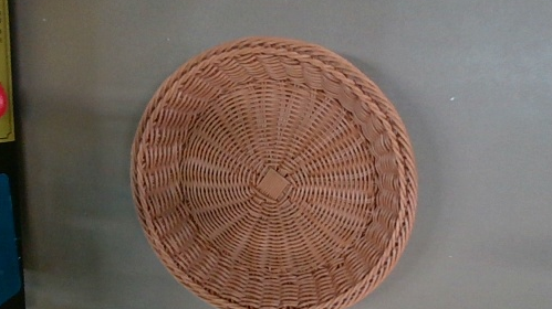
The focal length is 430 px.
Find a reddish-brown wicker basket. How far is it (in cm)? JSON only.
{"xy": [276, 176], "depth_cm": 46.6}
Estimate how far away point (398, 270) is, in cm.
48.6
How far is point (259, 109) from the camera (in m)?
0.446
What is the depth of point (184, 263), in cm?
48.0
